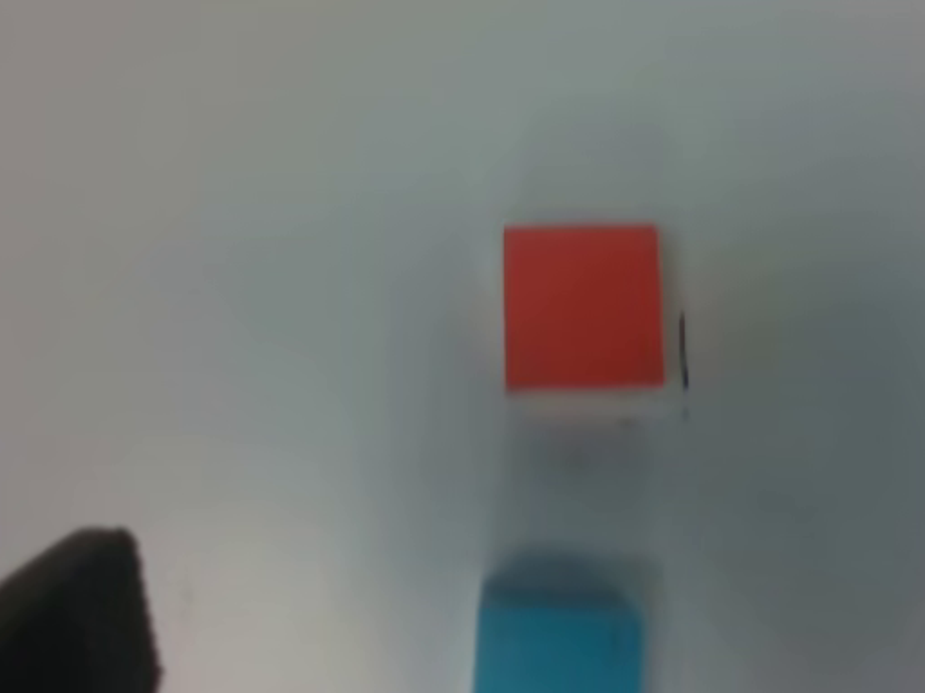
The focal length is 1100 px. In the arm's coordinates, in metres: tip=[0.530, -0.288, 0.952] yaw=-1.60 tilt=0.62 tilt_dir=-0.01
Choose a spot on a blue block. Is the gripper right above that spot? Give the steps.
Blue block: pixel (560, 648)
Spot straight below the gripper: (547, 554)
Offset right in the image ~ 0.003 m
Offset up in the image ~ -0.022 m
Image right, in the arm's axes = (cos(yaw), sin(yaw)) = (cos(-1.60), sin(-1.60)) = (-0.029, -1.000)
Image up, in the arm's axes = (-sin(yaw), cos(yaw)) = (1.000, -0.029)
Move = offset right * image right + offset up * image up = 0.003 * (-0.029, -1.000) + (-0.022) * (1.000, -0.029) = (-0.022, -0.002) m
Goal = tip + move = (0.530, -0.288) + (-0.022, -0.002) = (0.508, -0.290) m
Distance to move = sqrt((-0.022)**2 + (-0.002)**2) = 0.022 m
Lined up (within 0.02 m)? 0.022 >= 0.02, so no
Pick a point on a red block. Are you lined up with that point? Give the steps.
Red block: pixel (586, 309)
Spot straight below the gripper: (547, 554)
Offset right in the image ~ 0.009 m
Offset up in the image ~ 0.059 m
Image right, in the arm's axes = (cos(yaw), sin(yaw)) = (cos(-1.60), sin(-1.60)) = (-0.029, -1.000)
Image up, in the arm's axes = (-sin(yaw), cos(yaw)) = (1.000, -0.029)
Move = offset right * image right + offset up * image up = 0.009 * (-0.029, -1.000) + 0.059 * (1.000, -0.029) = (0.059, -0.011) m
Goal = tip + move = (0.530, -0.288) + (0.059, -0.011) = (0.589, -0.299) m
Distance to move = sqrt(0.059**2 + (-0.011)**2) = 0.060 m
Lined up (within 0.02 m)? 0.060 >= 0.02, so no
